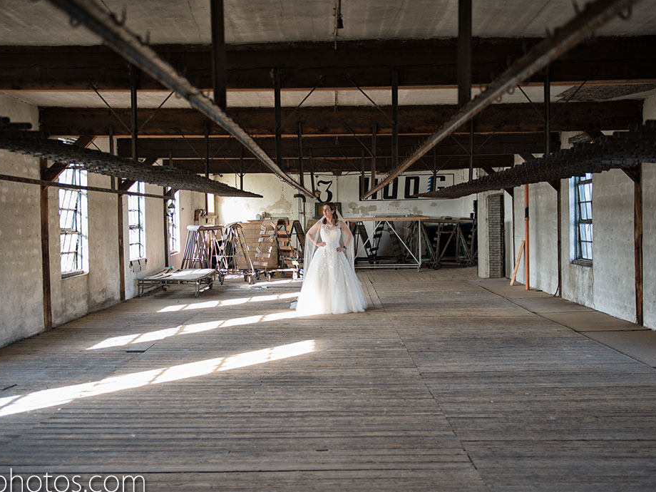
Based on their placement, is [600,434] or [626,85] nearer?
[600,434]

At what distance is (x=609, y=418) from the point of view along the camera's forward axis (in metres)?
4.25

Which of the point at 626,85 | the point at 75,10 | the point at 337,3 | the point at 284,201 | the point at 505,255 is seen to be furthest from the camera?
the point at 284,201

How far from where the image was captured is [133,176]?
6938 millimetres

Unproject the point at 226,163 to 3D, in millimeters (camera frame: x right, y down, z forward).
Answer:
(-2633, -2136, 15084)

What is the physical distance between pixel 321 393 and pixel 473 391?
4.37 ft

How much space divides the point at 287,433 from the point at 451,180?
18271 millimetres

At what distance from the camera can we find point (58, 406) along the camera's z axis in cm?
481

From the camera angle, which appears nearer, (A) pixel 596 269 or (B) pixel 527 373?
(B) pixel 527 373

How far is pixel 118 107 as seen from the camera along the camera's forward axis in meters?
8.83

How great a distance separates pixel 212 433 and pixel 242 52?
3548mm

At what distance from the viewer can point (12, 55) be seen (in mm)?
5701

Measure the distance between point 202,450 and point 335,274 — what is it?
6.10m

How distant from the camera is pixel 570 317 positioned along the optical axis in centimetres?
880

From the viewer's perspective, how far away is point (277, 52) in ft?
18.5

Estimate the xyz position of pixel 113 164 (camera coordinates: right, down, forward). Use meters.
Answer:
(-2.09, -0.79, 5.67)

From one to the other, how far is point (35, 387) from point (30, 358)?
1.44 meters

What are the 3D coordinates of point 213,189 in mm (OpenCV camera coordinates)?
(-1855, -919, 9434)

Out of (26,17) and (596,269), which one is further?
(596,269)

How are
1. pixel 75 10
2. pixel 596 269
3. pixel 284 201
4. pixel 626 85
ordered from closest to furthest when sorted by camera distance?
pixel 75 10
pixel 626 85
pixel 596 269
pixel 284 201

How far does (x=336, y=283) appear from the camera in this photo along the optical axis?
9706 millimetres

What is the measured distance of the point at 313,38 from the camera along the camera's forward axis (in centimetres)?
551

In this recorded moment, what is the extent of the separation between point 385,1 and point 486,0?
2.62ft
